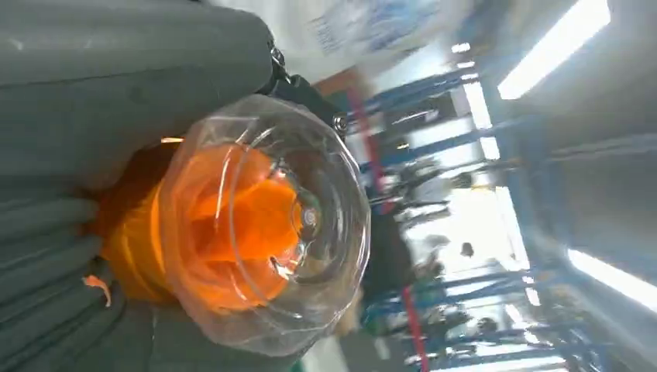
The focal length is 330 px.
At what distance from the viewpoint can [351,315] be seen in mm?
822
